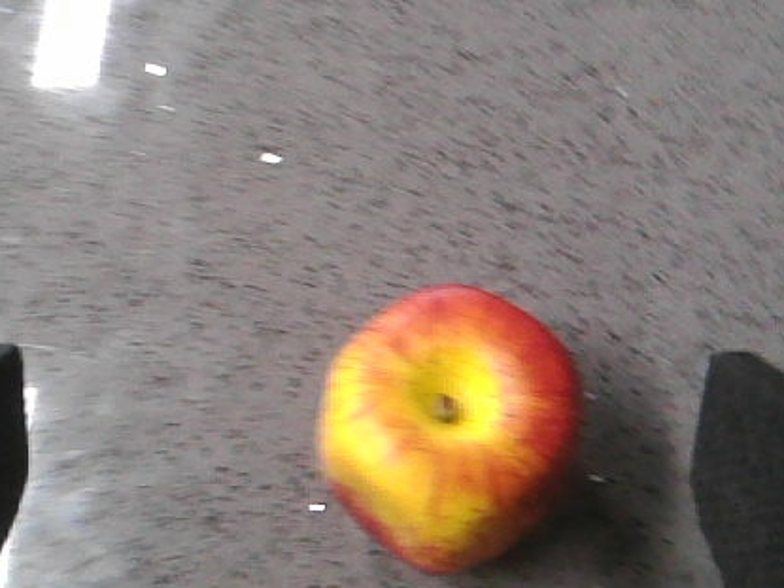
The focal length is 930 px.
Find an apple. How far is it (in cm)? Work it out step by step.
Pixel: (450, 420)
Opposite edges: (356, 518), (547, 327)
Size in pixels = sqrt((547 - 356)^2 + (518 - 327)^2) = 270 px
Physical size ≈ 7.0 cm
Depth = focal length * physical size / size in pixels = 930 * 7.0 / 270 = 24.1 cm
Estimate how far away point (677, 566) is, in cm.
26.7
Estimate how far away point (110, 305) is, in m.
0.323
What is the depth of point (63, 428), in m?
0.302
